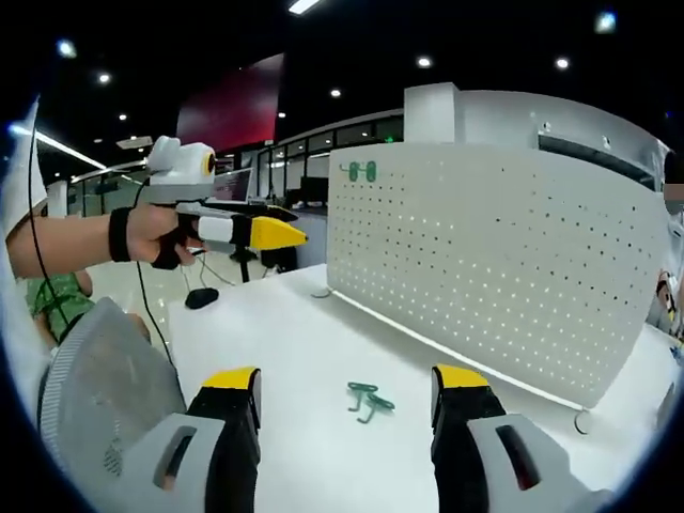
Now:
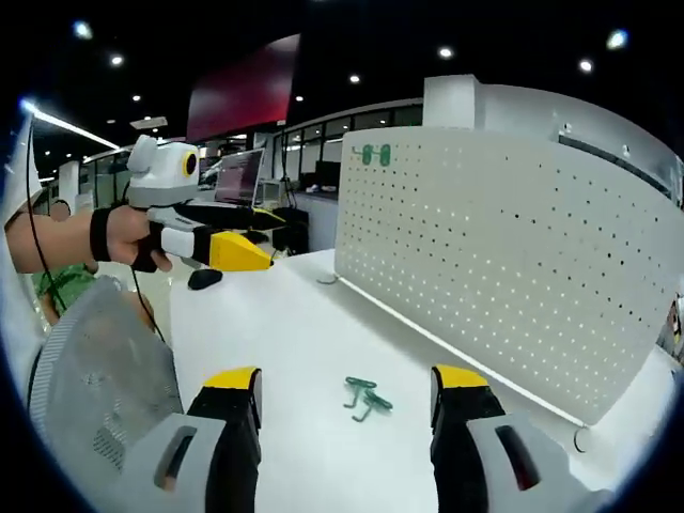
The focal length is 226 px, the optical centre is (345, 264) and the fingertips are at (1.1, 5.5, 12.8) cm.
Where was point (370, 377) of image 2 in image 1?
[371, 381]
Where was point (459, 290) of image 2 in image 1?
[448, 294]
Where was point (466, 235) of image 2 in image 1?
[452, 242]
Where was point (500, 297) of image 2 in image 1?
[488, 298]
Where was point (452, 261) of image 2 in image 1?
[440, 267]
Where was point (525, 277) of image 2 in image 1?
[509, 276]
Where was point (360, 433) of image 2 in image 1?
[363, 434]
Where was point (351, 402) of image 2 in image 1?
[355, 406]
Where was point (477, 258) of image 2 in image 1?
[463, 263]
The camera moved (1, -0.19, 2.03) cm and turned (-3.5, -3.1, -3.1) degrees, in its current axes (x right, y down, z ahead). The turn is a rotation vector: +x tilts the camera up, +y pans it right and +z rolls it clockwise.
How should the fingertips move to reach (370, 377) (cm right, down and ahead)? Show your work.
Match in image 1: (371, 381)
Lens distortion: too large to triangulate
Depth ≈ 30.3 cm
Right of the camera ≈ 3.7 cm
Down from the camera ≈ 16.8 cm
From the fingertips = (right, down, depth) − fingertips = (3.7, 16.8, 30.3) − (1.1, 5.5, 12.8) = (2.6, 11.3, 17.5) cm
Between the fingers? no
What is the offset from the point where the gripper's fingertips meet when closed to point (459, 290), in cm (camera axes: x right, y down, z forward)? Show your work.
Match in image 1: (448, 294)
Lens distortion: small
Corrected for the turn = (448, 294) rotated by (3.5, 3.1, 3.1) degrees = (461, 287)
Shift in y = 287 − 290 = -3 px, too small to triangulate
Depth ≈ 33.3 cm
Right of the camera ≈ 18.4 cm
Down from the camera ≈ 4.2 cm
From the fingertips = (right, down, depth) − fingertips = (18.4, 4.2, 33.3) − (1.1, 5.5, 12.8) = (17.3, -1.3, 20.5) cm
Between the fingers? no
